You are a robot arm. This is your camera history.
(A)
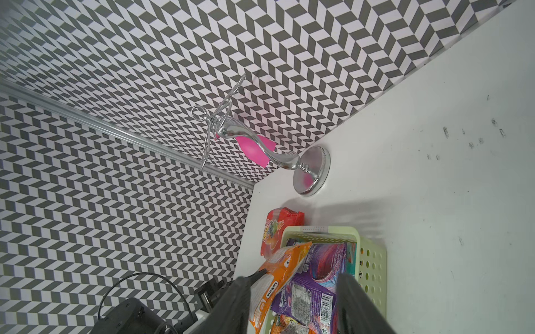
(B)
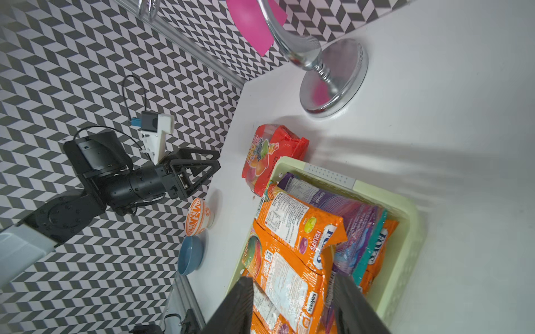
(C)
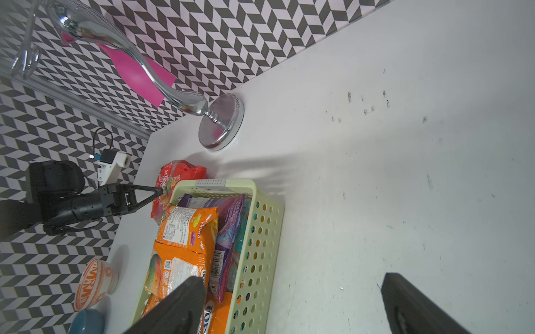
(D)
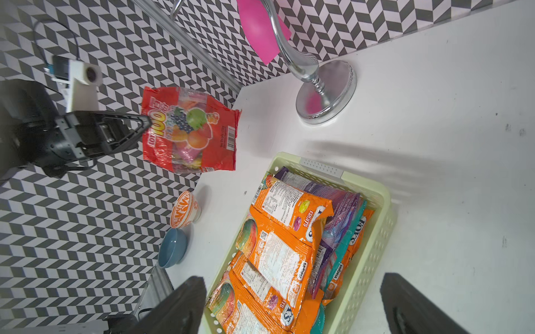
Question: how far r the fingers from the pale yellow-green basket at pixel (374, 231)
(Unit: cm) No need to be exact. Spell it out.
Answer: Fifteen centimetres.

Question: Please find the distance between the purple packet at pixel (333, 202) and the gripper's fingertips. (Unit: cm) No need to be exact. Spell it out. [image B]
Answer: Fifteen centimetres.

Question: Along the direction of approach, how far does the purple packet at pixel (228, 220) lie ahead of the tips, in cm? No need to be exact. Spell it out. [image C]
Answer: Sixteen centimetres.

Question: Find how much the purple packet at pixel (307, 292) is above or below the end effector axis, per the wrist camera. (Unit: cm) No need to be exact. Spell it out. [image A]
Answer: Twenty-one centimetres down.

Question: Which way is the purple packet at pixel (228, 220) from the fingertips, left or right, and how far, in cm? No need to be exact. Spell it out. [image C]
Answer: Eight centimetres left.

